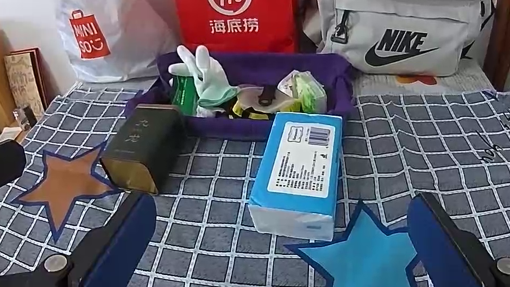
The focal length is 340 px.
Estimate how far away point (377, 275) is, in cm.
30.6
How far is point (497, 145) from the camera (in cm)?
45.1
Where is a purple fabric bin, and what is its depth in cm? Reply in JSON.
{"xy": [262, 69], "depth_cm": 63.9}
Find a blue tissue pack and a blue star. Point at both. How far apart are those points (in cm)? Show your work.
Blue tissue pack: at (295, 189), depth ≈ 34.6 cm
Blue star: at (367, 268), depth ≈ 31.5 cm
Difference in the image plane ≈ 11.3 cm
Depth difference = 34.6 - 31.5 = 3.1 cm
Total distance = sqrt(difference in the image plane^2 + depth difference^2) = sqrt(11.3^2 + 3.1^2) = 11.7 cm
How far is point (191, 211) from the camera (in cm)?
39.3
